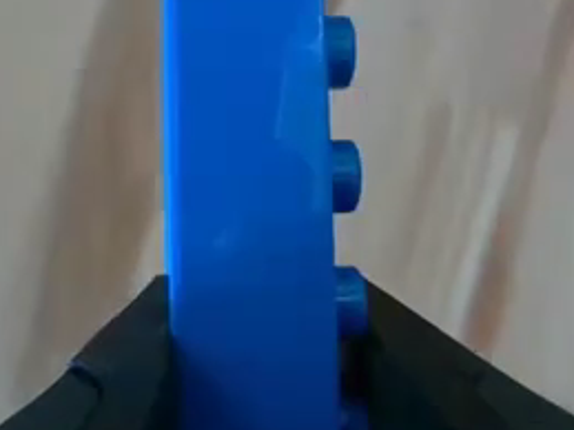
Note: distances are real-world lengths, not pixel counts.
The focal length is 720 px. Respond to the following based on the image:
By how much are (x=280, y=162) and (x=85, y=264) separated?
20.0 centimetres

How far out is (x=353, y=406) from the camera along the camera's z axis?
3.50 inches

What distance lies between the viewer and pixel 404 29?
29.6 centimetres

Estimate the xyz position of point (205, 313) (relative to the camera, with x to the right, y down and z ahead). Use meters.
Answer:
(-0.010, 0.011, 0.083)

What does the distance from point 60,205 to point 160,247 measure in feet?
0.139

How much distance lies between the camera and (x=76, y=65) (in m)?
0.263

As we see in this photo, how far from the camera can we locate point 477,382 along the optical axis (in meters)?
0.076

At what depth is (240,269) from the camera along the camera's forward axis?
0.084m

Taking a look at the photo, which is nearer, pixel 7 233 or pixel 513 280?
pixel 7 233

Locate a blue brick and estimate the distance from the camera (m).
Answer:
(249, 338), 0.084 m

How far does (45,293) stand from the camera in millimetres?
265

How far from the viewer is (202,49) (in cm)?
8.4

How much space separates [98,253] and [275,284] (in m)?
0.198

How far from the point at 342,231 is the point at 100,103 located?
108 millimetres

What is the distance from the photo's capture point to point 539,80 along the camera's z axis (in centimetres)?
31.3

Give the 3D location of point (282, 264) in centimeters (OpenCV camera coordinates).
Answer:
(-0.1, 0.6, 8.5)

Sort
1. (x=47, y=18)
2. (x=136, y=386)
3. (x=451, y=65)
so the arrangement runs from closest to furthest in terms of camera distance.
1. (x=136, y=386)
2. (x=47, y=18)
3. (x=451, y=65)

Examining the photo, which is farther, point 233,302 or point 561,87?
point 561,87
